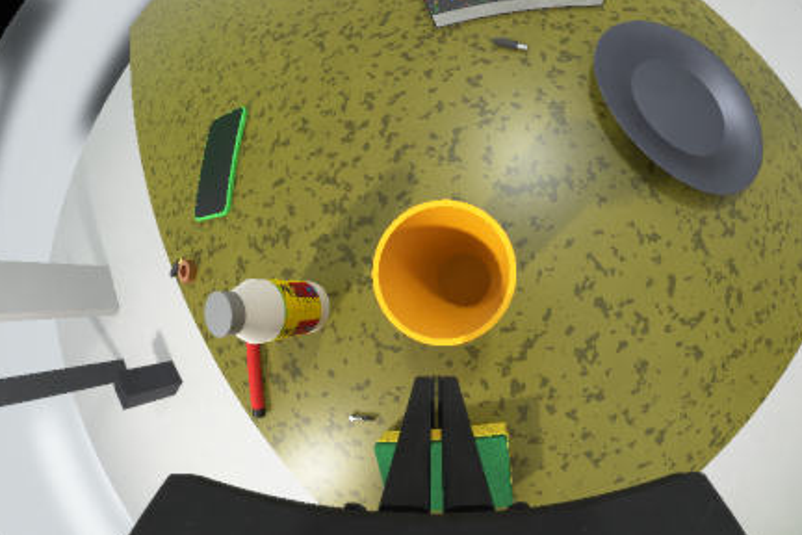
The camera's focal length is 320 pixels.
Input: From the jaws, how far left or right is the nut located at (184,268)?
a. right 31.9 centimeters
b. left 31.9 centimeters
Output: b
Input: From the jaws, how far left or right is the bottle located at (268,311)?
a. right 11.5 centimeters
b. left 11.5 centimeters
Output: b
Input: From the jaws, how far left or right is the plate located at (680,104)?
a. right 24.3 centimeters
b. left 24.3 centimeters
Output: a
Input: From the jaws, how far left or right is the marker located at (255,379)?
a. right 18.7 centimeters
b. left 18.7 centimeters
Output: b
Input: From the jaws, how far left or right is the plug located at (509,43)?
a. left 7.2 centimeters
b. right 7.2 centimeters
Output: b
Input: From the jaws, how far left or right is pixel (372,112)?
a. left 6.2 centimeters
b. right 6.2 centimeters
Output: a
